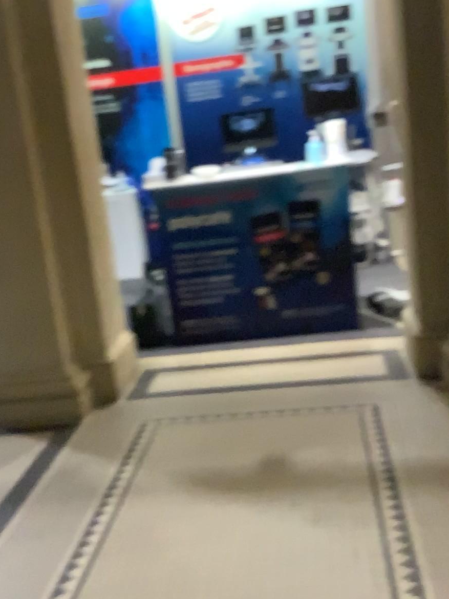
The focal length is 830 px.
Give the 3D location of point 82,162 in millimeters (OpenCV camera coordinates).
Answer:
(-774, -745, 4517)

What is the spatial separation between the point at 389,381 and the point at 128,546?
6.36 ft

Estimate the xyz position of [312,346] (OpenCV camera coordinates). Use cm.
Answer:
(50, 27, 478)

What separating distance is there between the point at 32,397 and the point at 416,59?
265 centimetres

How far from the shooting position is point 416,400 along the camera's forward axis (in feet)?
13.6

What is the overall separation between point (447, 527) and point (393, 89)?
91.7 inches

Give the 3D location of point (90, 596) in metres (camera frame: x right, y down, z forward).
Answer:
(-0.44, 0.98, 2.69)

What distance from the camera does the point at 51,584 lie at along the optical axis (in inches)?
109

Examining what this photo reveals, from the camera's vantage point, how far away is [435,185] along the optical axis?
417 centimetres

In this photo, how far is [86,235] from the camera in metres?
4.58

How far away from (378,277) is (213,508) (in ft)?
6.21

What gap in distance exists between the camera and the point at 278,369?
4.67m

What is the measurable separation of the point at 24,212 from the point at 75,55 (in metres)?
0.89

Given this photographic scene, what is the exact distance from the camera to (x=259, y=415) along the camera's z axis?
13.6ft

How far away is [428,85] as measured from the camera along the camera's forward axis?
414 centimetres

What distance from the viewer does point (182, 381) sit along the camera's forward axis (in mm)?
4707

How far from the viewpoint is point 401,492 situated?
316 cm
